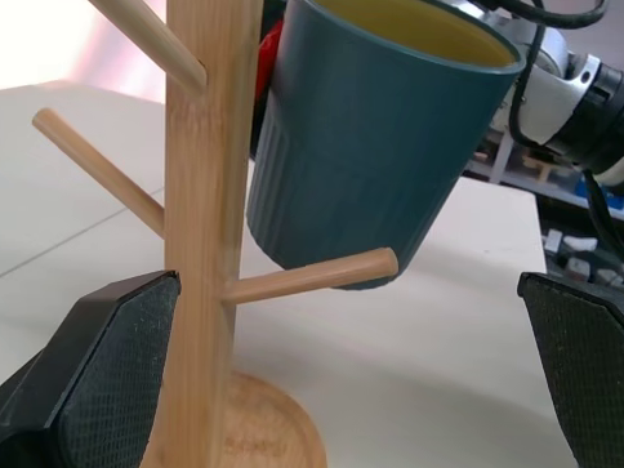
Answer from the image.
Q1. checking depth order, point (x=88, y=224) or point (x=450, y=78) nearer the camera?
[A] point (x=450, y=78) [B] point (x=88, y=224)
A1. [A] point (x=450, y=78)

Q2. Of point (x=371, y=112) and point (x=342, y=248), which one is farther from the camera?
[A] point (x=342, y=248) [B] point (x=371, y=112)
A2. [A] point (x=342, y=248)

Q3. How far does point (x=371, y=112) sit from point (x=290, y=181)?
[A] 19 mm [B] 13 mm [C] 41 mm [D] 28 mm
A3. [C] 41 mm

Q4. In three-dimensional space, how far apart are point (x=342, y=248) and point (x=435, y=186)?
[A] 9 mm [B] 83 mm [C] 39 mm [D] 19 mm
A4. [C] 39 mm

Q5. Taking depth into account, what's the distance between point (x=360, y=79) and point (x=88, y=224)?
[A] 171 mm [B] 345 mm
A5. [B] 345 mm

Q6. What's the camera depth reading for point (x=290, y=181)?
[A] 299 mm [B] 182 mm
A6. [B] 182 mm

